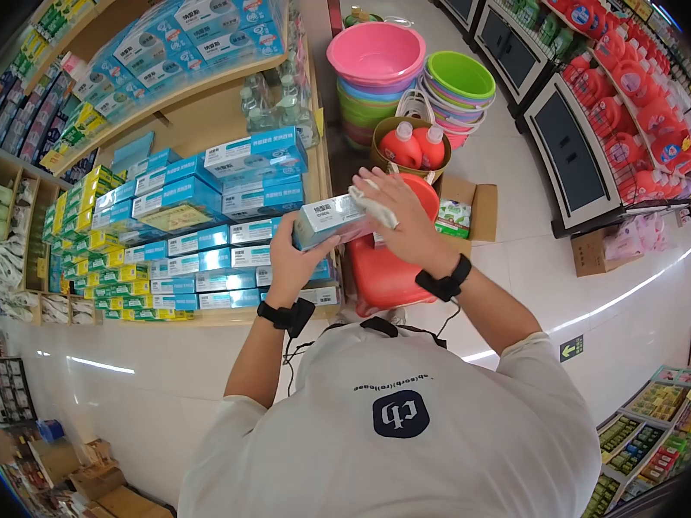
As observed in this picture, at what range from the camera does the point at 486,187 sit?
47.07 inches

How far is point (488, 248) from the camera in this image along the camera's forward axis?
166.3 centimetres

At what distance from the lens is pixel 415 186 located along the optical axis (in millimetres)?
788

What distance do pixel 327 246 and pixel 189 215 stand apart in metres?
0.321

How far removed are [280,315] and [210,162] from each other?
1.052ft

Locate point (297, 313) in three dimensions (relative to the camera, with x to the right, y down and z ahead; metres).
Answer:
(-0.082, 0.094, 0.444)

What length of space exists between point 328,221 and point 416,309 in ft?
3.898

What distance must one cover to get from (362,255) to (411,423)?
71.8 cm

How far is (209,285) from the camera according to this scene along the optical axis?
65.8 cm

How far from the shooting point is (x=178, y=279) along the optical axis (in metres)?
0.657

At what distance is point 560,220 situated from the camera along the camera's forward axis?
134.1 centimetres

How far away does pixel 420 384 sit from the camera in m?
0.286

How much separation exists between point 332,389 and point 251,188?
442mm

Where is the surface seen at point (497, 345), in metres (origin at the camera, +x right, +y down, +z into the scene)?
(0.249, 0.141, 0.365)

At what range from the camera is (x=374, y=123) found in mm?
1142

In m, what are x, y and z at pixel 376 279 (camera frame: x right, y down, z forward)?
(0.104, 0.071, 0.897)

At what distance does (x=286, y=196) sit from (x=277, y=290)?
218 millimetres

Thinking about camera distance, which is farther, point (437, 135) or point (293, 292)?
point (437, 135)

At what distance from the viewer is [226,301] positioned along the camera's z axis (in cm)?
64.9

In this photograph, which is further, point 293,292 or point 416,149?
point 416,149
